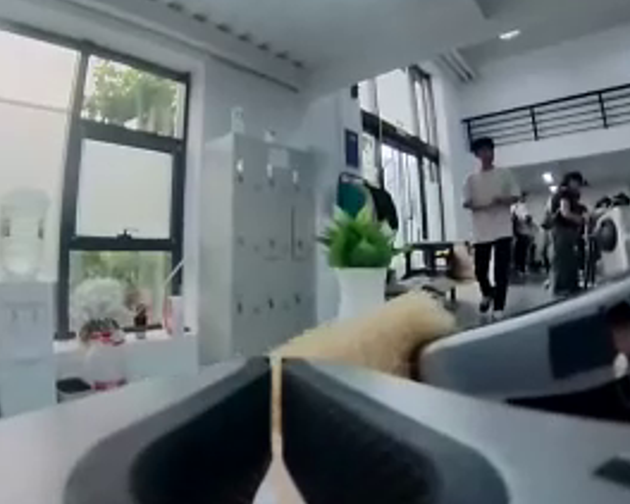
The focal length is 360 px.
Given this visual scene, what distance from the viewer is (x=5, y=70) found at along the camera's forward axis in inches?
68.22

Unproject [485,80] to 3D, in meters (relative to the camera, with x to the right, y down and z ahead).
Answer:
(3.085, -2.902, 5.599)

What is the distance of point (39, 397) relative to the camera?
1609 mm

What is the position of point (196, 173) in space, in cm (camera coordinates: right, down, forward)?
(-96.1, -62.7, 276.0)

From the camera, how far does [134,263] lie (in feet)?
8.701

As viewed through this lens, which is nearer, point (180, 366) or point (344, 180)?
point (180, 366)

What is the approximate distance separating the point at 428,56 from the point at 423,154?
121.60 inches

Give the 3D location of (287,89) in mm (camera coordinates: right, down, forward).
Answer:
(-274, -1718, 3533)

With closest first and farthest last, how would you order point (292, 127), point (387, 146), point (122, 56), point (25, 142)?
point (25, 142), point (122, 56), point (292, 127), point (387, 146)

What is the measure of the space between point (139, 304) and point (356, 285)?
254.8 cm

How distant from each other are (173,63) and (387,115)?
3.425 metres

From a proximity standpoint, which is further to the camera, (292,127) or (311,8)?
(292,127)

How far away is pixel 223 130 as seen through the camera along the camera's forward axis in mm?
2933

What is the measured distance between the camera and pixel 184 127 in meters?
2.889

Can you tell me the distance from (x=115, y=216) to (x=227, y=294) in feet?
3.537

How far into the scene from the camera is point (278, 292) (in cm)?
274.9

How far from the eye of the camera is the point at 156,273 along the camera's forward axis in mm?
2795

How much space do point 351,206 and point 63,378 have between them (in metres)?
2.899

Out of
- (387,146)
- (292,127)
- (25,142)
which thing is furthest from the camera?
(387,146)

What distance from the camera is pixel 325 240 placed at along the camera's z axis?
545mm

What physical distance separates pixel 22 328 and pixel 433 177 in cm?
577.9

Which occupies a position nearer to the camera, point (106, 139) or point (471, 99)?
point (106, 139)

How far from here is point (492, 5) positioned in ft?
7.461
